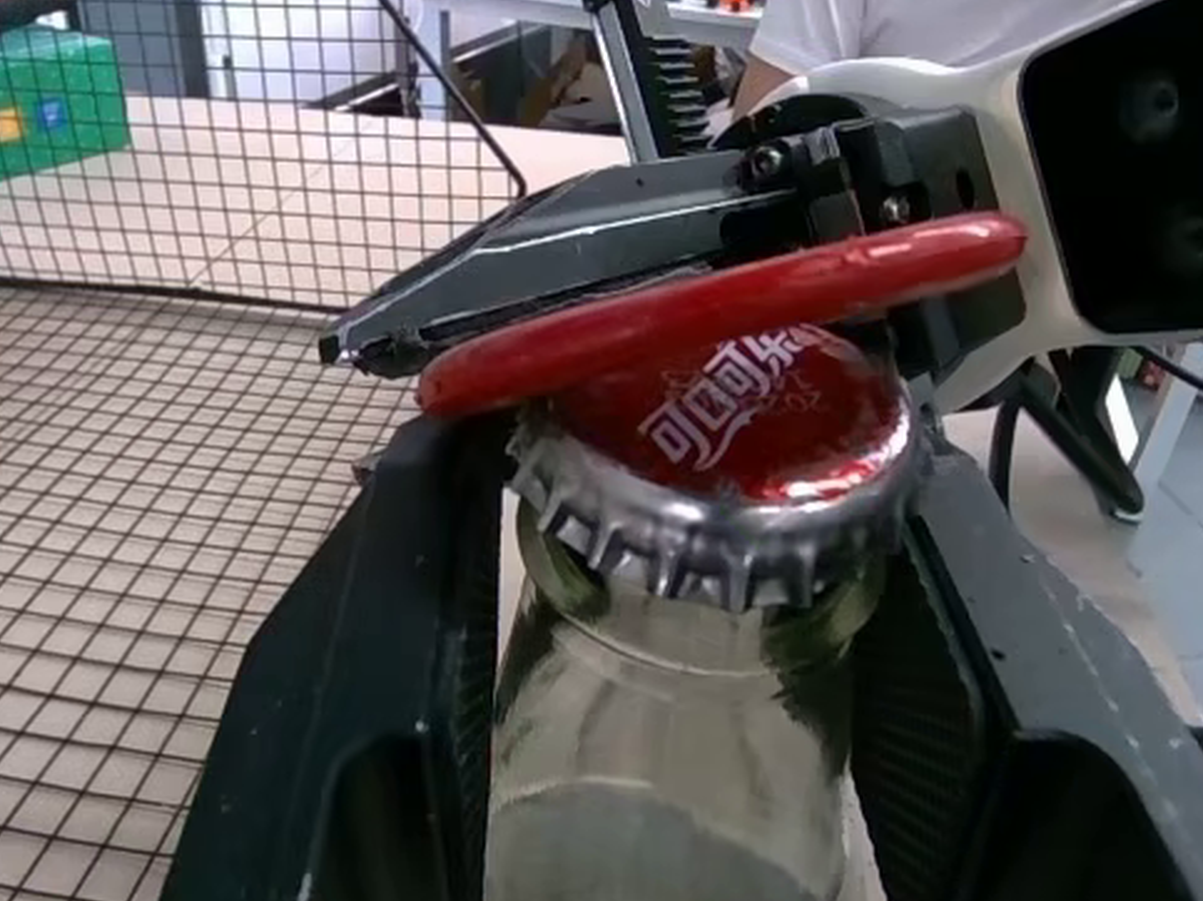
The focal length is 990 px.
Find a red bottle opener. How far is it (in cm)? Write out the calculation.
Location: (868, 275)
Edge pixels: (420, 386), (1024, 234)
Apparent size = sqrt((1024 - 420)^2 + (386 - 234)^2) = 623 px
Physical size ≈ 4.8 cm
Depth = focal length * physical size / apparent size = 990 * 4.8 / 623 = 7.6 cm
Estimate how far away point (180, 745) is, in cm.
24.2
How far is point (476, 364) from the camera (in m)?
0.076
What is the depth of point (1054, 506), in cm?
34.3
